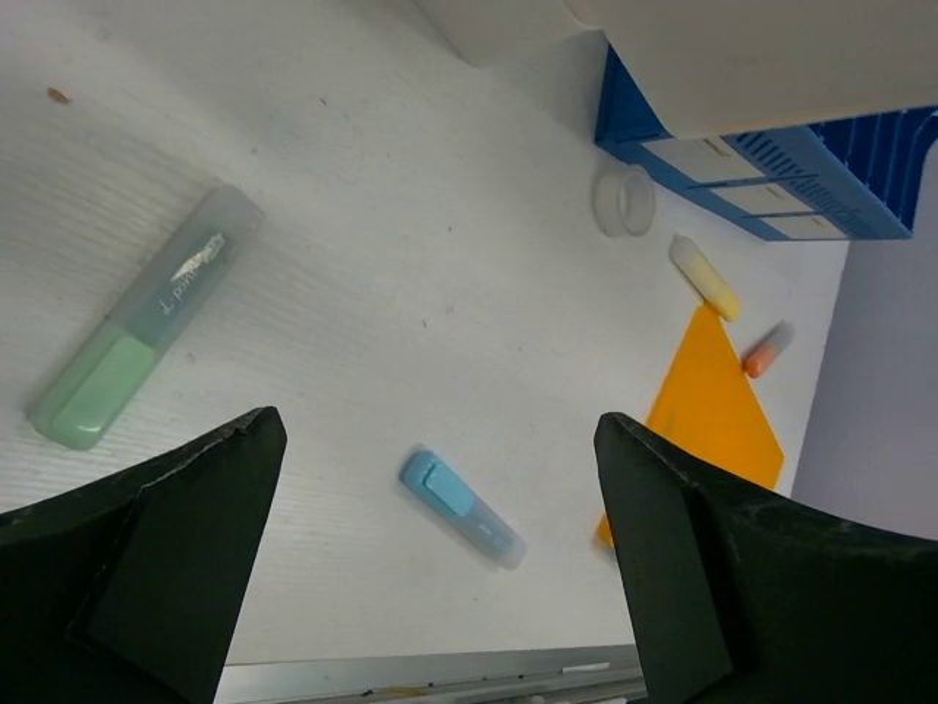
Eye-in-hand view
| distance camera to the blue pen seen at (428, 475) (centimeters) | 31.8 |
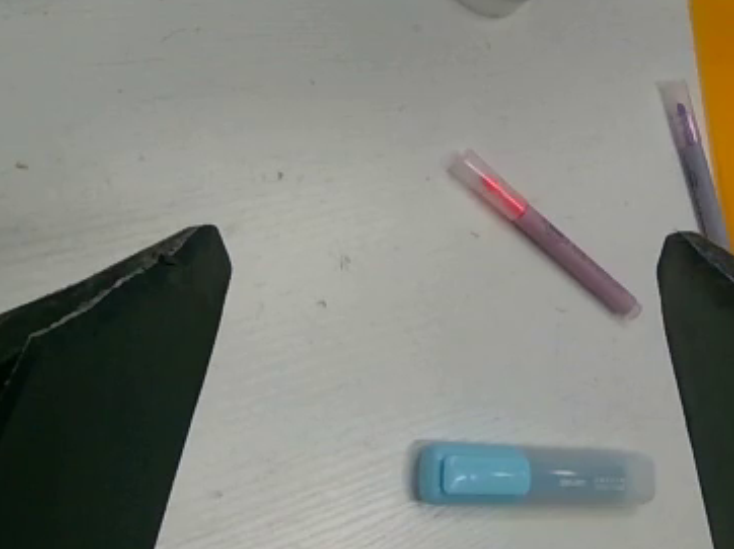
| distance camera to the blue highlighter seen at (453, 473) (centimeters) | 31.6 |
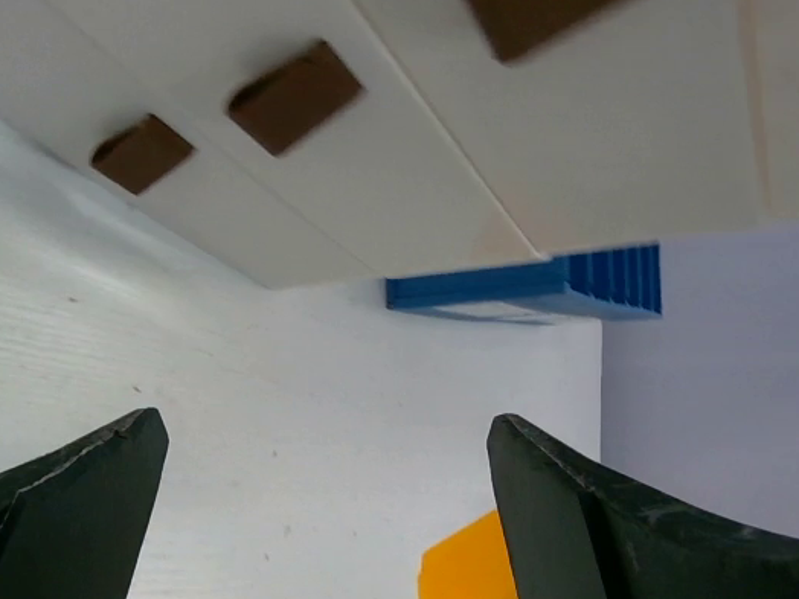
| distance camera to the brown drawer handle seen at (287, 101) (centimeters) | 16.9 |
